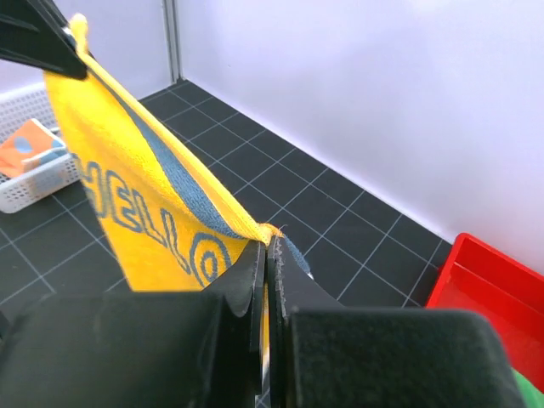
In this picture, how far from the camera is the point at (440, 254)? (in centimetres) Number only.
71.5
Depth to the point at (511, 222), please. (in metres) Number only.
0.671
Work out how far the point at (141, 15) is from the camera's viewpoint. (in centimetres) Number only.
86.8
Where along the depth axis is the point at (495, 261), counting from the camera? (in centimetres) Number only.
66.6
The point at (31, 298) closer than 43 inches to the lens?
Yes.
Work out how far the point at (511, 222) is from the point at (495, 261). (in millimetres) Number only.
87
